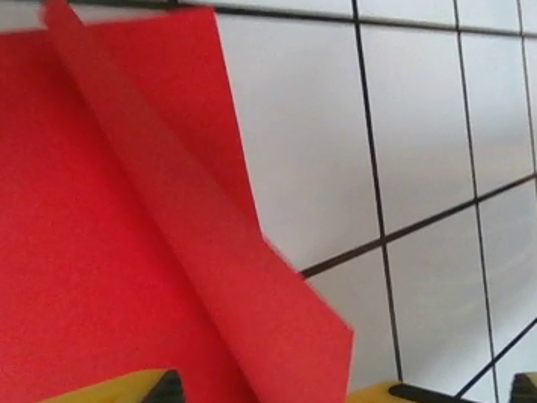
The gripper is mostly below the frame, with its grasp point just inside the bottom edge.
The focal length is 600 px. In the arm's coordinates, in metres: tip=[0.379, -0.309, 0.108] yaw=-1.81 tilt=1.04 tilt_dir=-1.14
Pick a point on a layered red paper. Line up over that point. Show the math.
Layered red paper: pixel (67, 156)
Spot straight below the gripper: (42, 339)
Error right in the image ~ 0.004 m
Error up in the image ~ 0.047 m
Image right, in the arm's axes = (cos(yaw), sin(yaw)) = (cos(-1.81), sin(-1.81)) = (-0.237, -0.972)
Image up, in the arm's axes = (-sin(yaw), cos(yaw)) = (0.972, -0.237)
Move = error right * image right + error up * image up = 0.004 * (-0.237, -0.972) + 0.047 * (0.972, -0.237) = (0.045, -0.015) m
New position = tip + move = (0.379, -0.309) + (0.045, -0.015) = (0.424, -0.324) m
Distance to move = sqrt(0.045**2 + (-0.015)**2) = 0.047 m
Lined up to begin with (within 0.02 m)? 0.047 >= 0.02, so no
